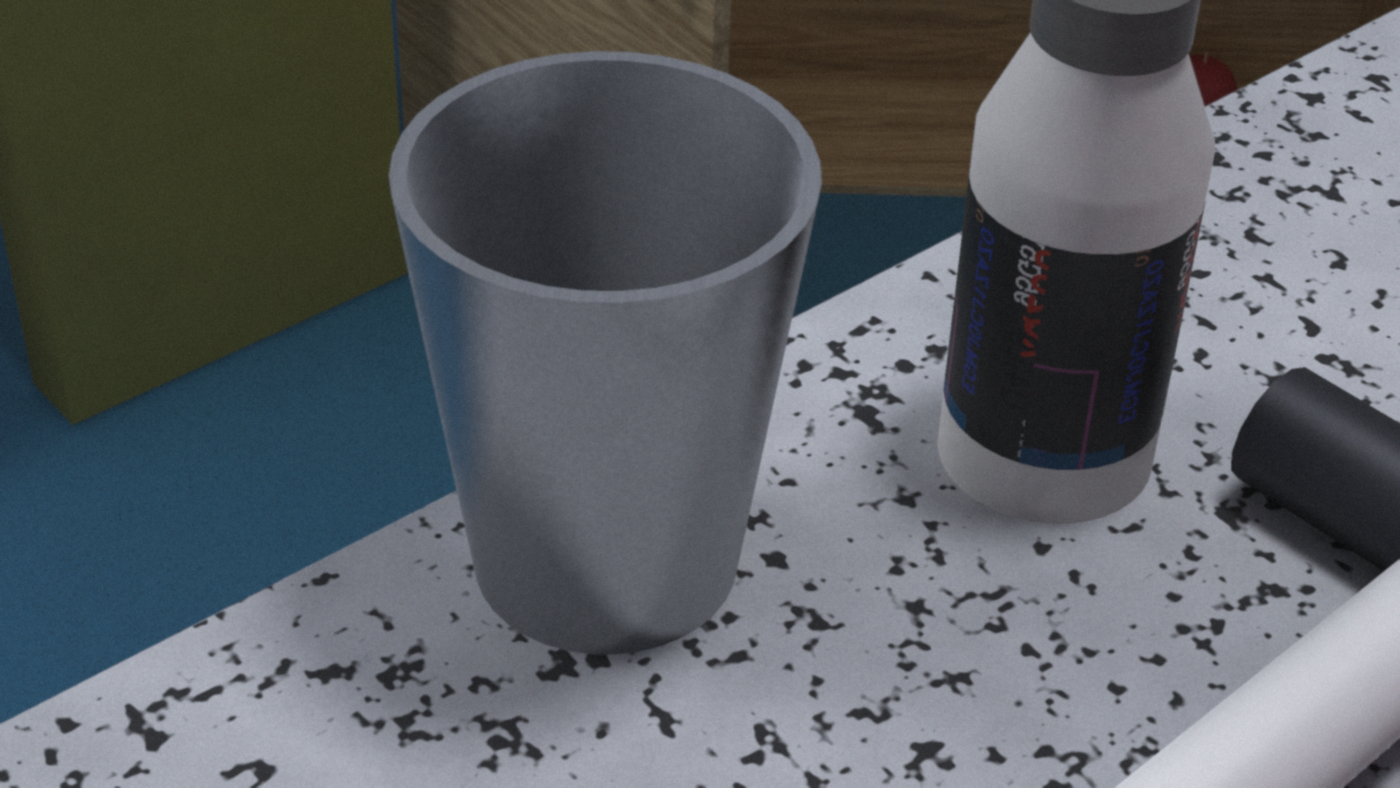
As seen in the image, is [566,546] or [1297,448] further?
[1297,448]

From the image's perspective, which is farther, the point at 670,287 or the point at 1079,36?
the point at 1079,36

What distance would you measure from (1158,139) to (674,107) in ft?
0.294

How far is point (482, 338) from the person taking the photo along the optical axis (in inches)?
16.13

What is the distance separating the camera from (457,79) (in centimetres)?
192.9

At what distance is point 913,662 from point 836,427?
0.069 m

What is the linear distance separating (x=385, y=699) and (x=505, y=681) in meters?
0.023

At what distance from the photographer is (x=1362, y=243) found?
1.878ft

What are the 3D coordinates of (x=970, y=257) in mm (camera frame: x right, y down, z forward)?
(53, -27, 472)

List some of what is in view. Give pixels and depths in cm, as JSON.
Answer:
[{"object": "bottle", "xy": [1076, 260], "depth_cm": 45.3}]

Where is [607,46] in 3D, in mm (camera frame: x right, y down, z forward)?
(-66, -246, 1715)

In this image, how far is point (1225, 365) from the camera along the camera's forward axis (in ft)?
1.761

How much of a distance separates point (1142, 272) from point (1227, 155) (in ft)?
0.507

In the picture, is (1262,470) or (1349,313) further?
(1349,313)

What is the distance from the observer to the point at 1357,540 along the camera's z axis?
0.480 m

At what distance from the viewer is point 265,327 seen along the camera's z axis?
1.920m

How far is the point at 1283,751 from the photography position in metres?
0.419

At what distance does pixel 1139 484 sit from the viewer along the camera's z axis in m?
0.501
